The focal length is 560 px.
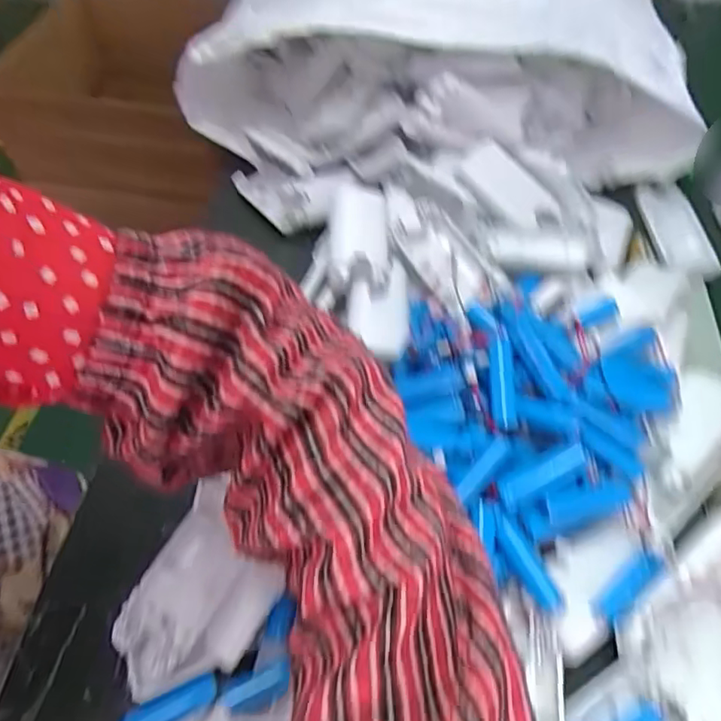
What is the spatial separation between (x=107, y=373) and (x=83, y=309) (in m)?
0.024

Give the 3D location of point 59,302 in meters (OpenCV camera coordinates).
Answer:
(-0.100, -0.019, 0.187)

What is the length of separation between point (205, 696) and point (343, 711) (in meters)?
0.148

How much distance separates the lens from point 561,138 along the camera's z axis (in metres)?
0.535

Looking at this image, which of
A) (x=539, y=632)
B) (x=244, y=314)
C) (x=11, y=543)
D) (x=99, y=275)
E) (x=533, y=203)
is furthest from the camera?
(x=533, y=203)

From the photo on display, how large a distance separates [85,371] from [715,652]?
0.328 metres

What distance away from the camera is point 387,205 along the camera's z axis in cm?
42.8

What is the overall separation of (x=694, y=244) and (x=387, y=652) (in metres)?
0.459

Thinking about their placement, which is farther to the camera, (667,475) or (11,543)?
(11,543)

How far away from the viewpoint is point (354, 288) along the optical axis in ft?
1.294

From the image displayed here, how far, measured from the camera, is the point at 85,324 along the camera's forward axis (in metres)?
0.191

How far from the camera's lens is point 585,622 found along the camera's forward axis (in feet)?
0.946

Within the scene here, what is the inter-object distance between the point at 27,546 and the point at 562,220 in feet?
1.532

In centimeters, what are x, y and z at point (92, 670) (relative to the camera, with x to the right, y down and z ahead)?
(-15.1, 17.5, 31.7)

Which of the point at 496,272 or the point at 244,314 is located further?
the point at 496,272

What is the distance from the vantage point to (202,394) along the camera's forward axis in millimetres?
219

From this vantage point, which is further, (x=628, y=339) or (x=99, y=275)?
(x=628, y=339)

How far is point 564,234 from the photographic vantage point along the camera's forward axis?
0.433 metres

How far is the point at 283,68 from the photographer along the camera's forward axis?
2.141 feet

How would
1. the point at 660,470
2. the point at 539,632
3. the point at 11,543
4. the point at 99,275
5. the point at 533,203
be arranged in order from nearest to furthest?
the point at 99,275 < the point at 539,632 < the point at 660,470 < the point at 11,543 < the point at 533,203

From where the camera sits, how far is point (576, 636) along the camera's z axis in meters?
0.286

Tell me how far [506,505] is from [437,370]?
3.29 inches

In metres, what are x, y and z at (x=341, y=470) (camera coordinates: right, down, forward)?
(-0.007, 0.042, 0.213)
